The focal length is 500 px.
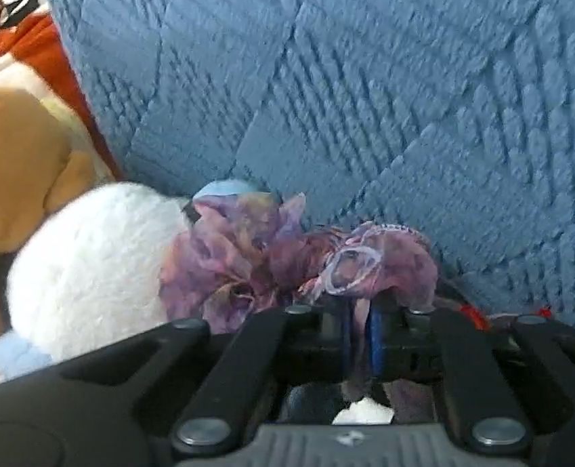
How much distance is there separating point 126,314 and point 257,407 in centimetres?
17.1

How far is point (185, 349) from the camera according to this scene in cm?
8.6

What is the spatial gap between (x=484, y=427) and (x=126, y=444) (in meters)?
0.045

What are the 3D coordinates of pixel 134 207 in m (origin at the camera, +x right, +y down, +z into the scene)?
(-0.073, -0.011, 0.239)

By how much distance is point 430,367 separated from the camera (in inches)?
3.65

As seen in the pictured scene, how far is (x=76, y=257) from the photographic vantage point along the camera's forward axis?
0.230m

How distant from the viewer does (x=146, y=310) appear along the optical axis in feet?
0.744

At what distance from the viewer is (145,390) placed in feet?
0.236

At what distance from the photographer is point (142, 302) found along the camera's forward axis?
0.227 metres

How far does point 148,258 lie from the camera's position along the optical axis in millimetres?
232

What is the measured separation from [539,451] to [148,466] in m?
0.047

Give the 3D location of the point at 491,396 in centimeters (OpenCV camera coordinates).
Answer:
(2.8, 2.4, 6.7)

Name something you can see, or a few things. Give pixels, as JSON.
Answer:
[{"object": "bow", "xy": [278, 263]}]

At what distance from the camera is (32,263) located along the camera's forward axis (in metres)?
0.242
